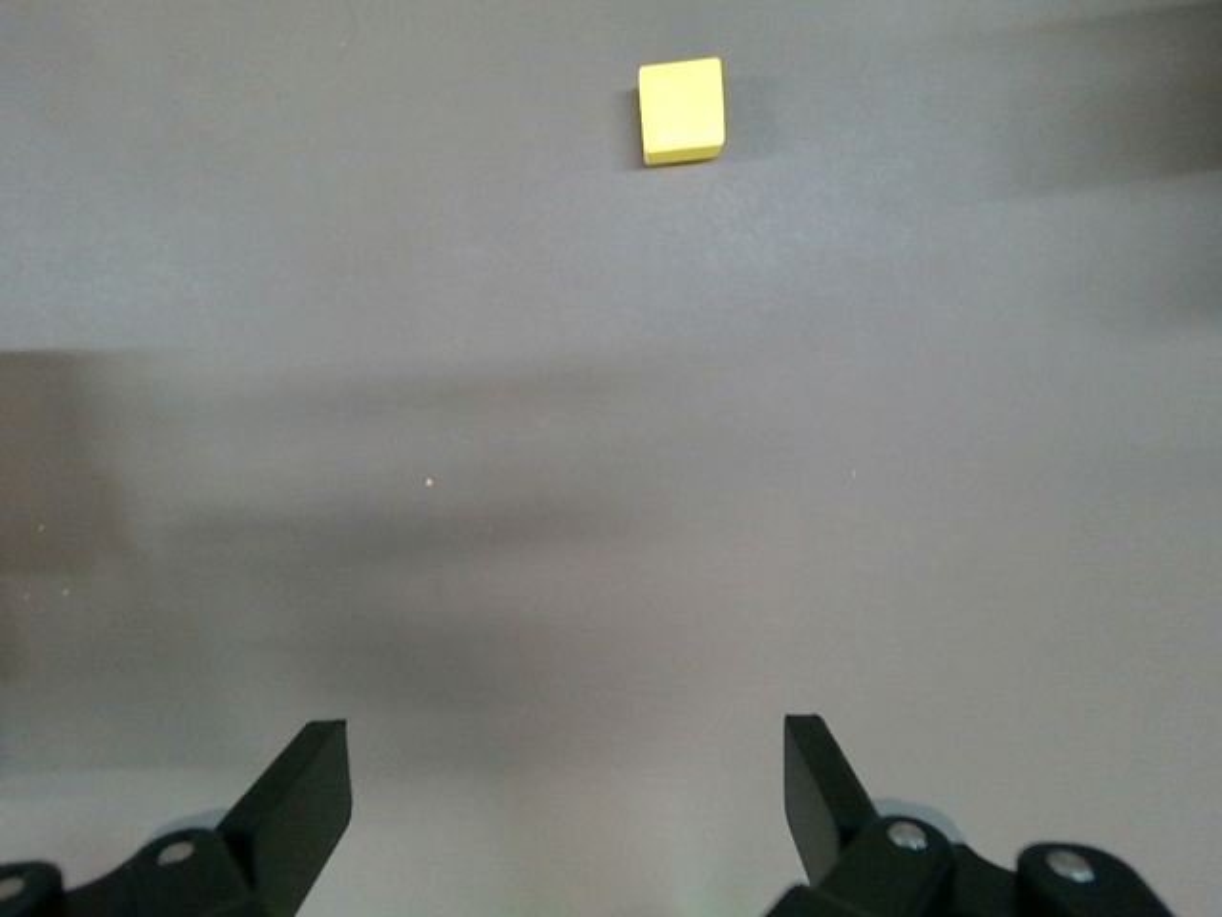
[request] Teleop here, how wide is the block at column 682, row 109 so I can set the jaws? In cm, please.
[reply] 5.1 cm
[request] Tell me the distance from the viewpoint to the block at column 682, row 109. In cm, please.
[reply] 44.1 cm
